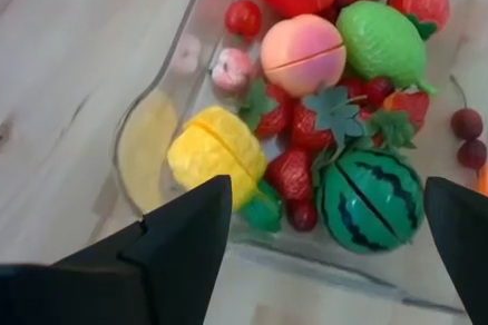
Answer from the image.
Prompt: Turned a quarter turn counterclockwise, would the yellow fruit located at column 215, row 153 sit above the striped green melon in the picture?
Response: No

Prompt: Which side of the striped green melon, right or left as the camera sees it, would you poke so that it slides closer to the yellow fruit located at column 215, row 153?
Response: Right

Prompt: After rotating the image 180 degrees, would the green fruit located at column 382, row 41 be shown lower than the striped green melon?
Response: Yes

